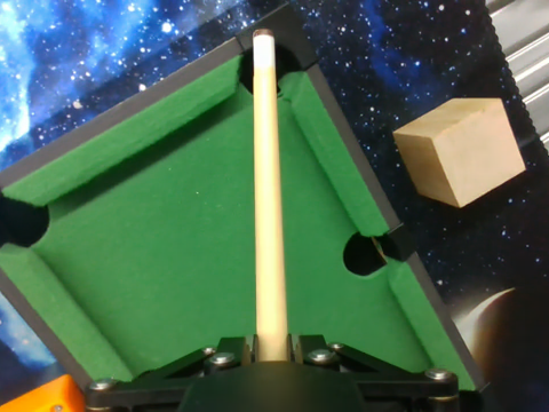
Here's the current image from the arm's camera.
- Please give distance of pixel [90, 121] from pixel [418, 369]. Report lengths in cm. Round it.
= 29
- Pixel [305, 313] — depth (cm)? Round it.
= 36
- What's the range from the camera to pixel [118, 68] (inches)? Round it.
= 14
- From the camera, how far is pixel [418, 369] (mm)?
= 390
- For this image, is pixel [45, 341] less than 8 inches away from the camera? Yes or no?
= no
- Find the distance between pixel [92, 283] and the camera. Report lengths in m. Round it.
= 0.33
